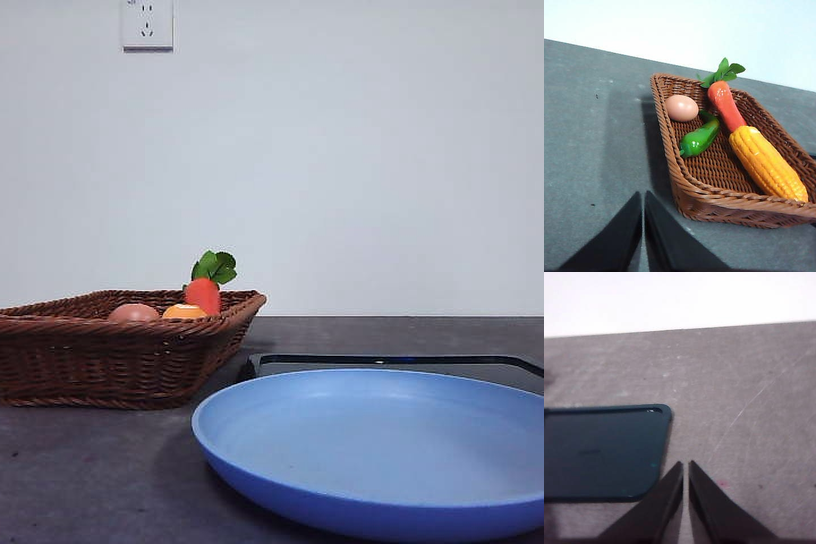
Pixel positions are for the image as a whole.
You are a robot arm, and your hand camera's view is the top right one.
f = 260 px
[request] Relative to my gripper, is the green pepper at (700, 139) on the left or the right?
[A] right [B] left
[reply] A
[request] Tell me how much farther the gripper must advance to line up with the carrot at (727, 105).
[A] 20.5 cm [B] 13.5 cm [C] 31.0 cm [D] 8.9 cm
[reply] C
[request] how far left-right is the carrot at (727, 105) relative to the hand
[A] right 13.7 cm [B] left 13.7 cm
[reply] A
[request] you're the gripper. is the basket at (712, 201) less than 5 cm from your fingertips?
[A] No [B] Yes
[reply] A
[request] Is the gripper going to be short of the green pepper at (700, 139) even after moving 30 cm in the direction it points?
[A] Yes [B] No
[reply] B
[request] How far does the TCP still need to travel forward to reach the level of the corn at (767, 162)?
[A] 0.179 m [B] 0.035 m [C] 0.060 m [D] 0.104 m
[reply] A
